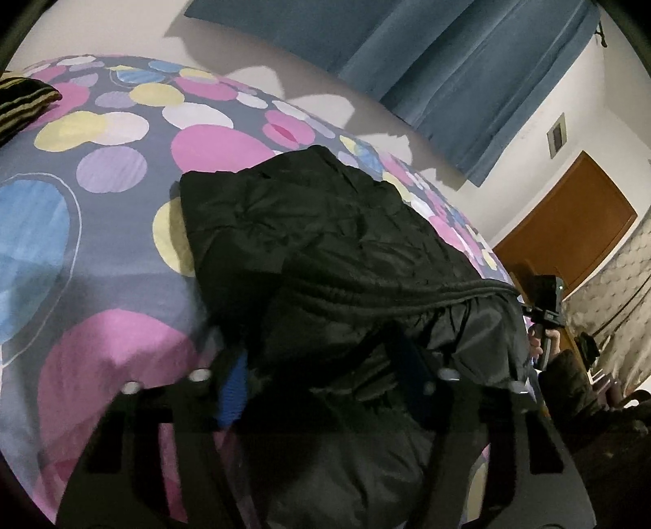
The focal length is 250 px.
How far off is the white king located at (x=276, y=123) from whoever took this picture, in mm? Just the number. no white king in view
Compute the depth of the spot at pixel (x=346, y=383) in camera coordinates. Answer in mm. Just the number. 133
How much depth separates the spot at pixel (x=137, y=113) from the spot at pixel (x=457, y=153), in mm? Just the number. 718
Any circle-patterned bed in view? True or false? true
